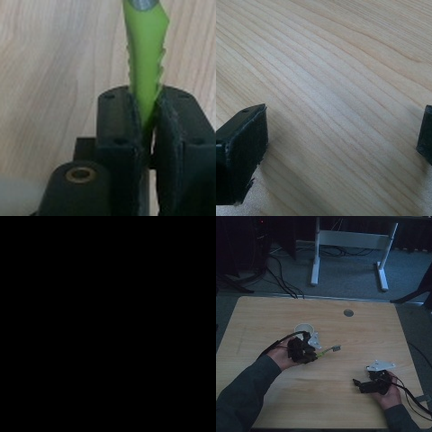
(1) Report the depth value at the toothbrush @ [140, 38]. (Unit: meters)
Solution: about 0.093 m
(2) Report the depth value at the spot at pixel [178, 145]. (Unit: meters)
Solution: about 0.080 m
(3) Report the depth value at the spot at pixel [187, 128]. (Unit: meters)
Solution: about 0.085 m
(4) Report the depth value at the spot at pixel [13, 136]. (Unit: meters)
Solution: about 0.210 m
